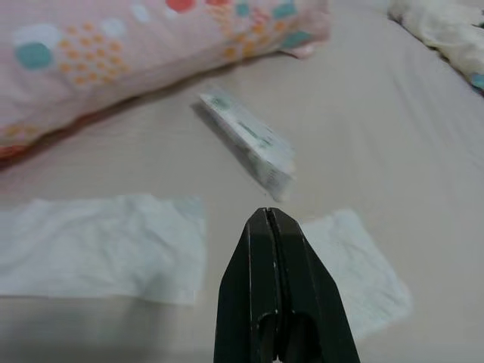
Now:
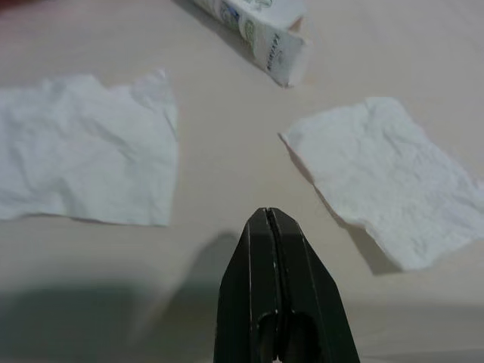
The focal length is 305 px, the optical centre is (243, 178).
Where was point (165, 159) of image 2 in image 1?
[197, 259]
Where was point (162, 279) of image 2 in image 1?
[193, 341]
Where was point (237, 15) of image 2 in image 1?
[248, 150]
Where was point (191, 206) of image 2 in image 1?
[212, 293]
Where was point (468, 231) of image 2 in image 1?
[388, 317]
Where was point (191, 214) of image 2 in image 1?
[212, 299]
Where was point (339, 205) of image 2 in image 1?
hidden
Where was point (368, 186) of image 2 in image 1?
hidden
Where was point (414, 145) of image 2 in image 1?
[361, 251]
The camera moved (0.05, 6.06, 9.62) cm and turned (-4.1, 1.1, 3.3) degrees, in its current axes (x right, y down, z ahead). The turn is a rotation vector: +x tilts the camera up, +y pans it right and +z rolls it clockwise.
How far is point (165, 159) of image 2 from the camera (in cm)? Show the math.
In image 1: (197, 259)
Lens distortion: small
Corrected for the turn = (197, 259) rotated by (4.1, -1.1, -3.3) degrees = (196, 239)
Disparity in y = 239 - 159 = 80 px
Pixels from centre = 239 - 178 = 61 px
Depth = (focal length × move down - pixels from centre × move ahead) / disparity = (305 × 6.06 - 61 × 9.62) / 80 = (1848.3 - 586.82) / 80 = 1261.48 / 80 = 15.8 cm
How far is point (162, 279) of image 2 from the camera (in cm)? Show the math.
In image 1: (193, 341)
Lens distortion: small
Corrected for the turn = (193, 341) rotated by (4.1, -1.1, -3.3) degrees = (197, 317)
Disparity in y = 317 - 279 = 38 px
Pixels from centre = 317 - 178 = 139 px
Depth = (focal length × move down - pixels from centre × move ahead) / disparity = (305 × 6.06 - 139 × 9.62) / 38 = (1848.3 - 1337.18) / 38 = 511.12 / 38 = 13.5 cm
